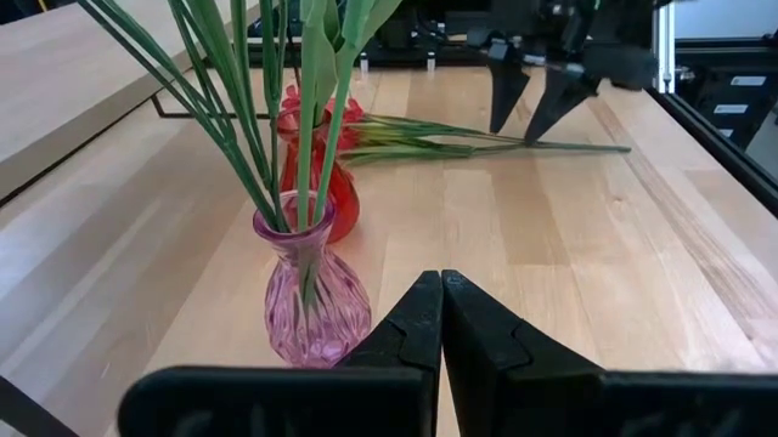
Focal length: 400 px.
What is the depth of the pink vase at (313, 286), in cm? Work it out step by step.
True size ≈ 5.1 cm
Endpoints: (266, 293), (358, 280)
Size in the image = √((358 - 266)² + (293 - 280)²) = 93 px
Depth = focal length · true size / size in the image = 400 · 5.1 / 93 = 21.9 cm
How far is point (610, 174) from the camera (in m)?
0.394
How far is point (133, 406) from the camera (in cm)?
3.7
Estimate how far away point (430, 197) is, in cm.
37.5
